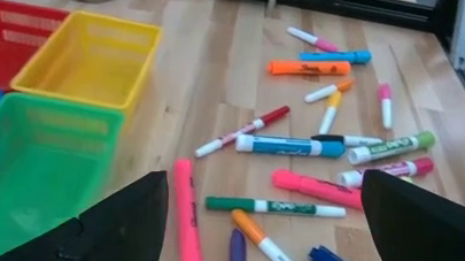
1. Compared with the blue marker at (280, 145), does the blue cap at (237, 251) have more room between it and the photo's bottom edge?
no
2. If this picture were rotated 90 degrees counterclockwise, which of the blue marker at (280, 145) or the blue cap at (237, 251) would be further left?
the blue marker
